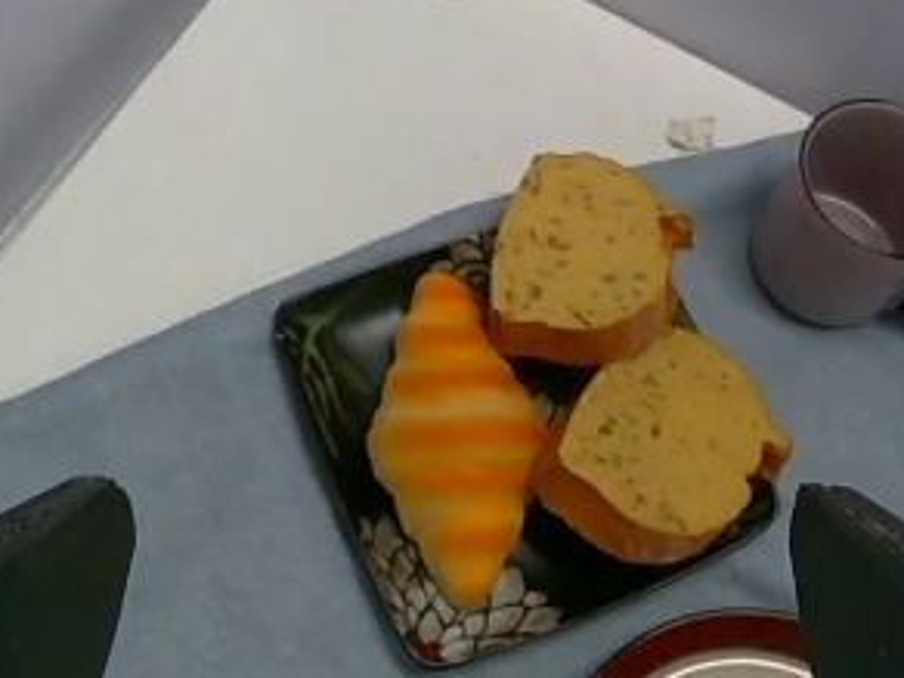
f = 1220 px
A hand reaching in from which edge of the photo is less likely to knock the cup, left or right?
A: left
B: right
A
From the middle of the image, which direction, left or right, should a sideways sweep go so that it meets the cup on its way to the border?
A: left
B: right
B
